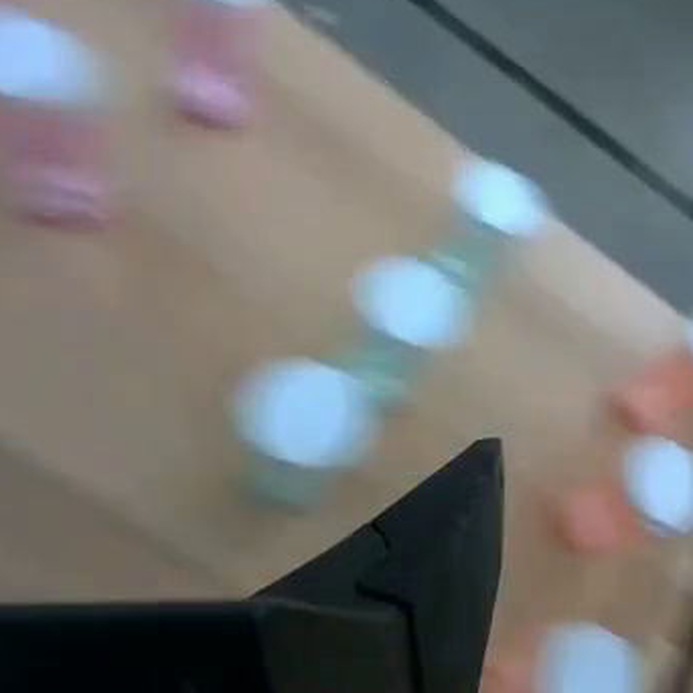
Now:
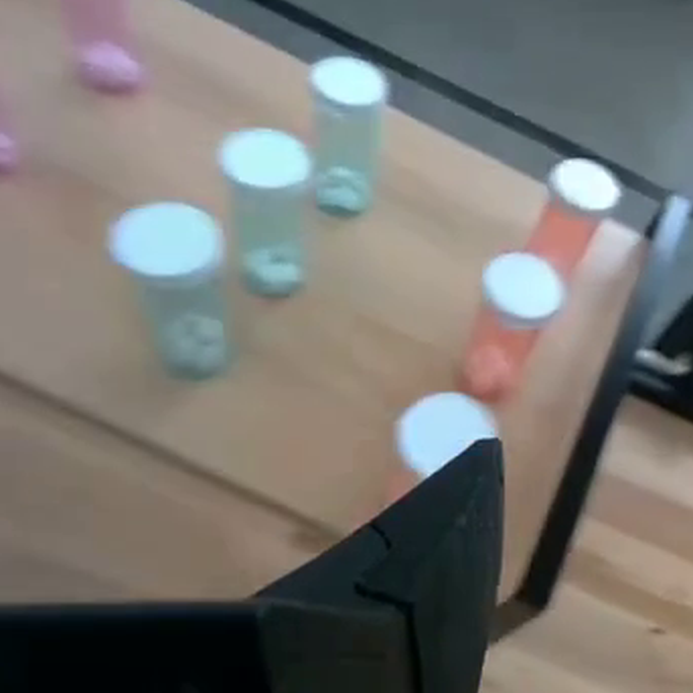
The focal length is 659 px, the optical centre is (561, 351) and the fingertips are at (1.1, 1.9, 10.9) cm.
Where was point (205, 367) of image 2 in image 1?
[295, 505]
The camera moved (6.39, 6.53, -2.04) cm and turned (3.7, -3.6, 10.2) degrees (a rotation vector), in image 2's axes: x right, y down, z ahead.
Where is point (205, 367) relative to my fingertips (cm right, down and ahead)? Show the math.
Same point in image 1: (295, 505)
Lens distortion: small
Corrected for the turn = (295, 505) rotated by (-3.7, 3.6, -10.2) degrees = (372, 588)
Shift in y = 588 − 367 = 221 px
Pixels from centre = 588 − 351 = 237 px
Depth = (focal length × move down − pixels from centre × move ahead) / shift = (659 × 6.53 − 237 × (-2.04)) / 221 = (4303.27 − (-483.48)) / 221 = 4786.75 / 221 = 21.7 cm
Right of the camera = (x − centre x) × depth / focal length = (205 − 561) × 21.7 / 659 = -11.7 cm
Down from the camera = (y − centre y) × depth / focal length = (367 − 351) × 21.7 / 659 = 0.5 cm
Offset = (right, down, depth) − fingertips = (-11.7, 0.5, 21.7) − (1.1, 1.9, 10.9) = (-12.8, -1.4, 10.8) cm
Would the fingertips close on that exact spot? no
